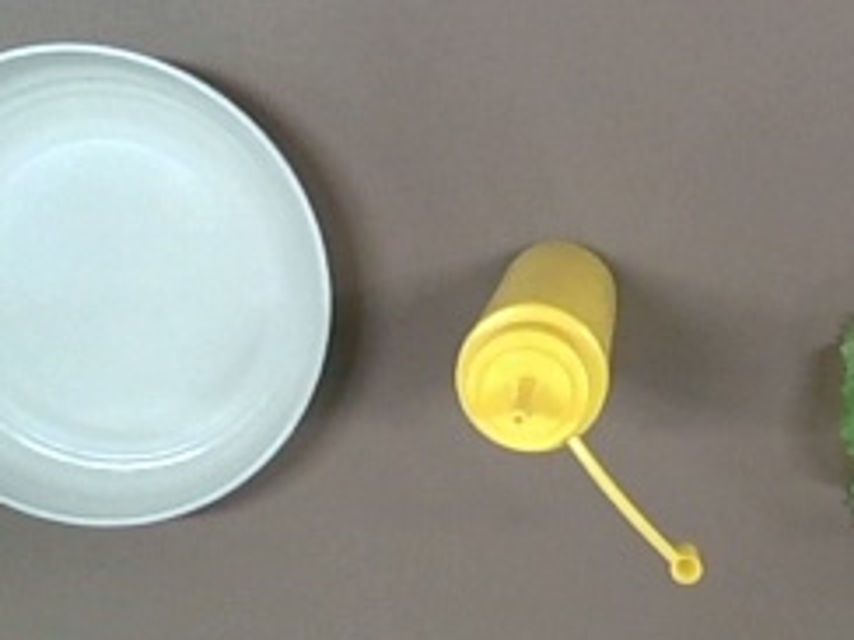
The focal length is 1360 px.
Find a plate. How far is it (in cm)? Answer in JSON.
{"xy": [85, 243], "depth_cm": 55.9}
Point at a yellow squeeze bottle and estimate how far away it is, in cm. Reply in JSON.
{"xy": [537, 354], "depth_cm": 41.1}
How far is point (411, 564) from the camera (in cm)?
58.4
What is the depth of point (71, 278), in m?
0.562
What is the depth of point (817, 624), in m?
0.582
